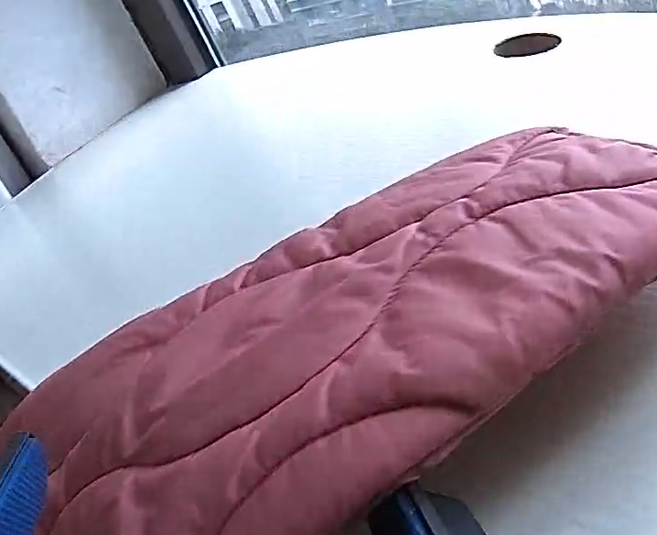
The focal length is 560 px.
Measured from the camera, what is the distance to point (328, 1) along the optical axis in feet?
1.685

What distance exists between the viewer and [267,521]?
0.095 meters

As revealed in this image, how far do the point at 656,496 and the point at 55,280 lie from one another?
30.6 centimetres

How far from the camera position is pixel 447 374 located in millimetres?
104

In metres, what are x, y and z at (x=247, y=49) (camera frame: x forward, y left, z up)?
(0.591, 0.081, 0.243)

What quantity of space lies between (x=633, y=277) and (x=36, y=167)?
58.0 cm

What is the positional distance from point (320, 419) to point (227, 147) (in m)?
0.297

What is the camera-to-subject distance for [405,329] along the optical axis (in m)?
0.117

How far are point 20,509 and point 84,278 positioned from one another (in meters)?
0.216

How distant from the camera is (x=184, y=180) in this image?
35.1cm

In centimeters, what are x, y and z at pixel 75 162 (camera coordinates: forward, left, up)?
(51.5, 24.8, 10.9)

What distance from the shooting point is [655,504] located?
104mm

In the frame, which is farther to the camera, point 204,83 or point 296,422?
point 204,83

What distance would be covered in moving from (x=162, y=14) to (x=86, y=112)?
140 millimetres

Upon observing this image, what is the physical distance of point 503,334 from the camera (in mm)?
109

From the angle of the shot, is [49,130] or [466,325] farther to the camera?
[49,130]

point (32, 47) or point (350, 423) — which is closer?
point (350, 423)

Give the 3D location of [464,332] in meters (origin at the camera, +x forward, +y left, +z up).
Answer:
(0.111, -0.028, -0.013)

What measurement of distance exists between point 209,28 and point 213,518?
0.603m

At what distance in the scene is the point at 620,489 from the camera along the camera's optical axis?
11.1cm

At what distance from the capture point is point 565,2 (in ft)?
1.237
